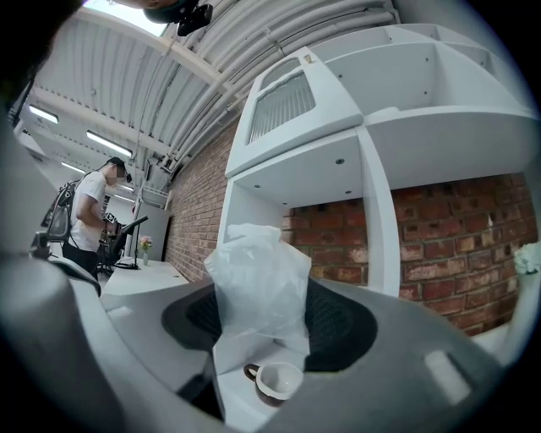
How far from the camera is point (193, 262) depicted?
948 millimetres

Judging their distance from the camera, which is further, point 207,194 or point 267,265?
point 207,194

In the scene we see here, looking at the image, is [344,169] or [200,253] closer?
[344,169]

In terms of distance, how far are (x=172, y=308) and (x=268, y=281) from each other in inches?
1.86

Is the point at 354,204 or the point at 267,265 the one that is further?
the point at 354,204

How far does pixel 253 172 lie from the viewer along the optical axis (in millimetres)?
248

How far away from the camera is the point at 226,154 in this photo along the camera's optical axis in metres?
1.096

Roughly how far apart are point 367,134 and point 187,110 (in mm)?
2368

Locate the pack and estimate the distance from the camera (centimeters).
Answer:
(258, 292), 6.3 centimeters

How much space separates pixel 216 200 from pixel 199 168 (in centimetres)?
92.1

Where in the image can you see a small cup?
(275,381)

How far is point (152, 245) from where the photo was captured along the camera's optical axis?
1.480 metres

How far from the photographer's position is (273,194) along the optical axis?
338 mm

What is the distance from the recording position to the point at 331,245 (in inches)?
15.49

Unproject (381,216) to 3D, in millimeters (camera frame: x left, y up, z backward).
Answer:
(-109, -2, -100)

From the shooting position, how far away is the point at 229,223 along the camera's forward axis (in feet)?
0.866

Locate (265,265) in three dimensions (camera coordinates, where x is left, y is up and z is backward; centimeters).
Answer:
(0.2, -2.8, -6.8)

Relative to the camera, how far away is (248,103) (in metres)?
0.368

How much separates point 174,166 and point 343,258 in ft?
10.007
